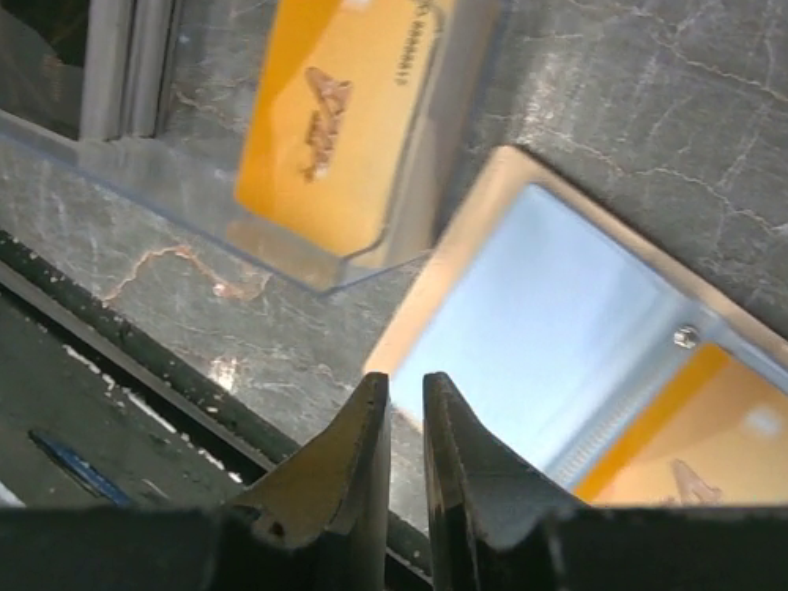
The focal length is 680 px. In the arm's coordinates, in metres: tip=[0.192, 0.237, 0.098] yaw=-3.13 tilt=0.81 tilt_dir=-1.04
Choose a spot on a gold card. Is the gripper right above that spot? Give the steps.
Gold card: pixel (724, 446)
Going straight down, the gripper lands at: (532, 313)
Error right in the picture ≈ 0.061 m
Error up in the picture ≈ -0.035 m
Picture right, in the arm's axes = (cos(yaw), sin(yaw)) = (cos(-3.13), sin(-3.13)) = (-1.000, -0.012)
Picture up, in the arm's axes = (-sin(yaw), cos(yaw)) = (0.012, -1.000)
Move = error right × picture right + error up × picture up = 0.061 × (-1.000, -0.012) + (-0.035) × (0.012, -1.000) = (-0.061, 0.034) m
Goal = tip + move = (0.192, 0.237) + (-0.061, 0.034) = (0.131, 0.271) m
Length of the move = √((-0.061)² + 0.034²) = 0.070 m
Lined up (within 0.02 m)? 0.070 ≥ 0.02, so no
